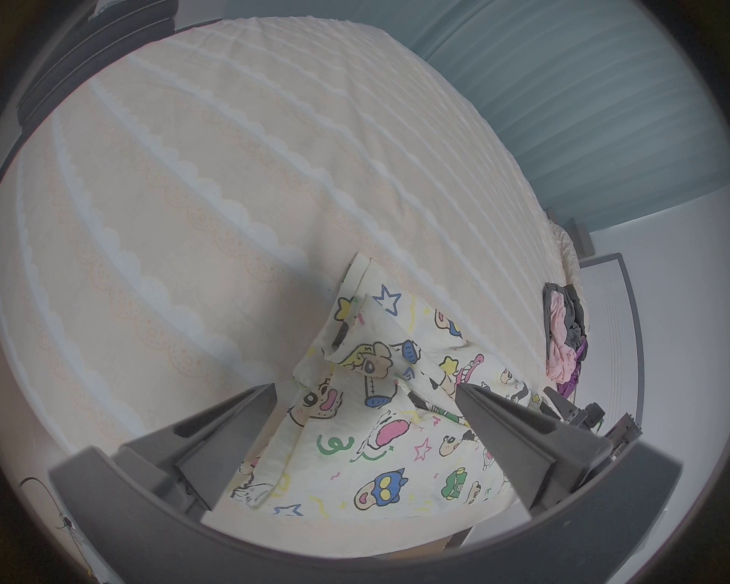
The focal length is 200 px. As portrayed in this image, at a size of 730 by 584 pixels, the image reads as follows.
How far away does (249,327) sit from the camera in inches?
4.52

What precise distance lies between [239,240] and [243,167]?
66 millimetres

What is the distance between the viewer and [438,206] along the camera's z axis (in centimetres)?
24.6

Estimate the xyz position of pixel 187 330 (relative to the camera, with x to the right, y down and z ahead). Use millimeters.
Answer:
(-108, 23, 94)

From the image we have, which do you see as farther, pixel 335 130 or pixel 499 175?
pixel 499 175

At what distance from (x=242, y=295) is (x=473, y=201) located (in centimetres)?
37.9

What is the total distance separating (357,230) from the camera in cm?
17.1

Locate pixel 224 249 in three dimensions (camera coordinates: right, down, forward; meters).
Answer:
(-0.094, -0.029, 0.114)

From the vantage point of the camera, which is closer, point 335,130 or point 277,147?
point 277,147

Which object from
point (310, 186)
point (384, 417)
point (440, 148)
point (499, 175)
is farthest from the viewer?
point (499, 175)

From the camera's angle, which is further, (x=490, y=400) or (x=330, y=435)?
(x=330, y=435)

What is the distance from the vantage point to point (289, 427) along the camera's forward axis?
0.314 feet

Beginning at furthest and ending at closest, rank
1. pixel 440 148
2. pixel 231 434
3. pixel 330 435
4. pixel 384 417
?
pixel 440 148 → pixel 384 417 → pixel 330 435 → pixel 231 434

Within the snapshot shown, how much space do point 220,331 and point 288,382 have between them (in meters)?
0.055

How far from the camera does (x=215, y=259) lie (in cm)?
11.0

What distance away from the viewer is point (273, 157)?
0.466 feet

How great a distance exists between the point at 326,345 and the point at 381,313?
39 mm

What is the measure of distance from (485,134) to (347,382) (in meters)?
0.950

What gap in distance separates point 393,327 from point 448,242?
169mm

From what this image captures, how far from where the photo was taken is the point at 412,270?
0.644ft

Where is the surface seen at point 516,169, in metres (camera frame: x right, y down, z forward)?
(0.722, -0.586, 0.696)

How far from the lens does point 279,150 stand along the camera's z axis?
0.476 ft

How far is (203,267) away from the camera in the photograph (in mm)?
105
